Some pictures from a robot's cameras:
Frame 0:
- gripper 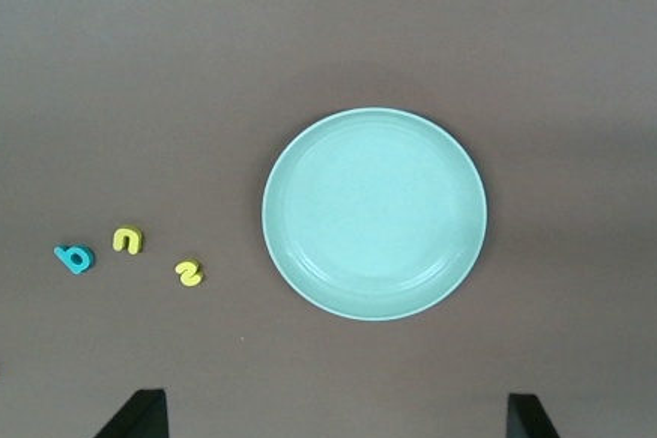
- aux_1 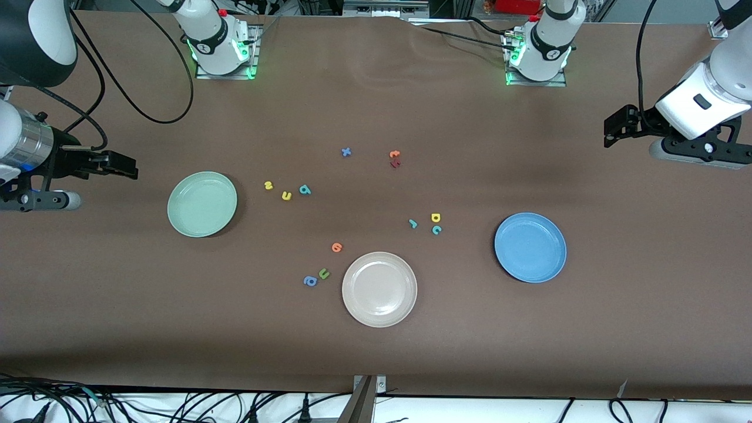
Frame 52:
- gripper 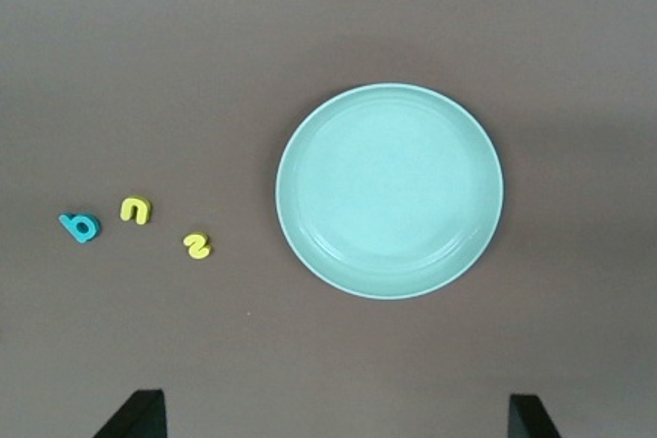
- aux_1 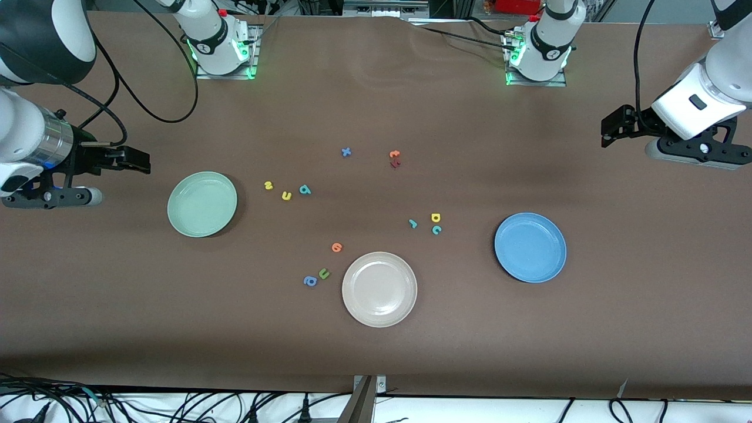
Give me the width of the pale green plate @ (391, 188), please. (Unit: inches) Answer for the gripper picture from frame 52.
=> 7.8 inches
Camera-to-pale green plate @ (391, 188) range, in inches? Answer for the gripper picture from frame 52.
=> 20.8 inches
